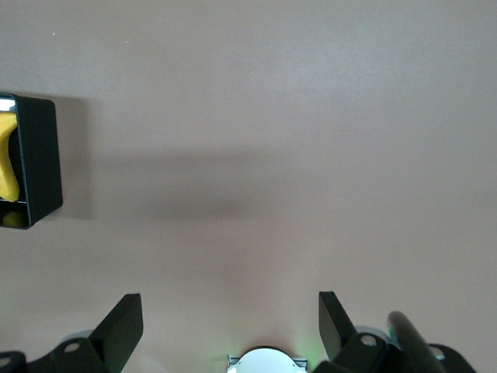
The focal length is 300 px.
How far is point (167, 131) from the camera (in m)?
0.588
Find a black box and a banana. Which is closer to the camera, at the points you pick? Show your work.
Black box: at (33, 144), depth ≈ 53.7 cm
Banana: at (9, 186), depth ≈ 59.9 cm
Depths: 53.7 < 59.9
Closer to the camera: black box
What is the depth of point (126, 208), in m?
0.641
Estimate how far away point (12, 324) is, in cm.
75.4
